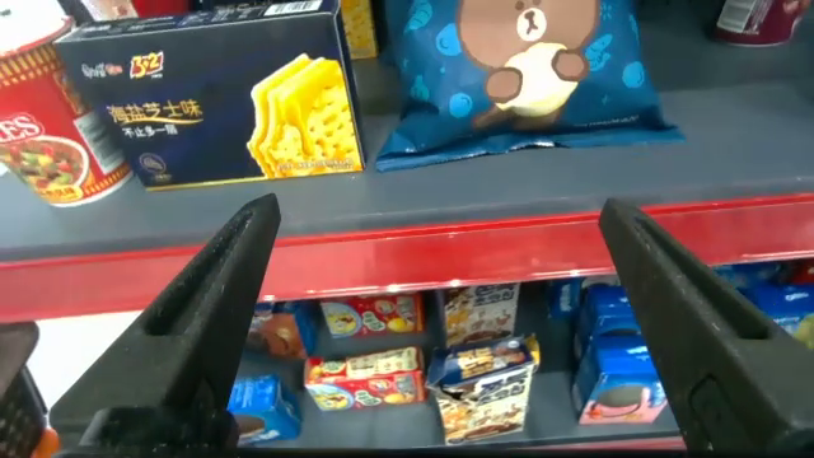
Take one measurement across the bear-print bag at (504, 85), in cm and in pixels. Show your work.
Actual size: about 16.0 cm
Edge pixels: (401, 85), (650, 85)
Apparent size = 650 - 401 = 249 px
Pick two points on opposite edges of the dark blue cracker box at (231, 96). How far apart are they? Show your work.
Actual size: about 16.5 cm
Edge pixels: (95, 111), (353, 83)
Apparent size = sqrt((353 - 95)^2 + (111 - 83)^2) = 260 px
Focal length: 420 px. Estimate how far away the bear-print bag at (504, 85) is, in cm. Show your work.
Depth = focal length * actual size / apparent size = 420 * 16.0 / 249 = 27.0 cm
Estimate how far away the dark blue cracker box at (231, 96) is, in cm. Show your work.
Depth = focal length * actual size / apparent size = 420 * 16.5 / 260 = 26.7 cm
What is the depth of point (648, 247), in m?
0.102
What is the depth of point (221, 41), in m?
0.233
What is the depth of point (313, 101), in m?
0.256
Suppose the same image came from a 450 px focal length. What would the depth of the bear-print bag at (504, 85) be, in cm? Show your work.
Depth = focal length * actual size / apparent size = 450 * 16.0 / 249 = 28.9 cm
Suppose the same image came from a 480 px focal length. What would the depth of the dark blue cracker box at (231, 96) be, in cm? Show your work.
Depth = focal length * actual size / apparent size = 480 * 16.5 / 260 = 30.5 cm
